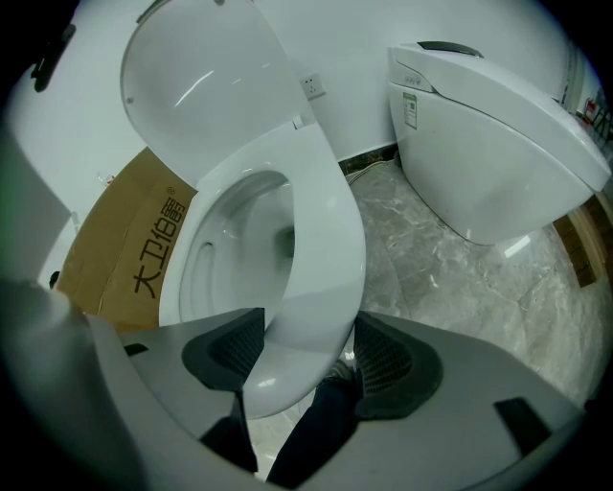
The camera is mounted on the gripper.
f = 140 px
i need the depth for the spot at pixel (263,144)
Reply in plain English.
About 24.3 cm from the camera.
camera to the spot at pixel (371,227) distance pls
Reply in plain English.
Its depth is about 55.0 cm.
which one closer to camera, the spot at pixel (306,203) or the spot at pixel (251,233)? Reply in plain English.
The spot at pixel (306,203) is in front.
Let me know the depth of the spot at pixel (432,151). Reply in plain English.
30.1 cm from the camera.
